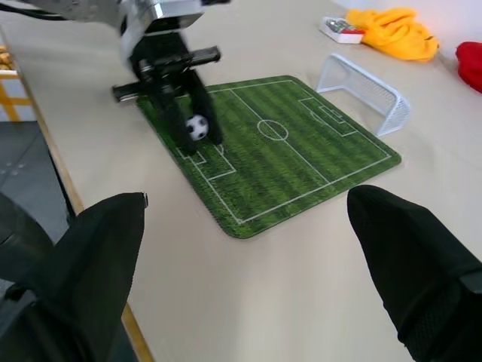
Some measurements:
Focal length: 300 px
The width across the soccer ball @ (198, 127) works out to 1.9 centimeters.
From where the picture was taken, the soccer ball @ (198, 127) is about 26.9 centimeters away.
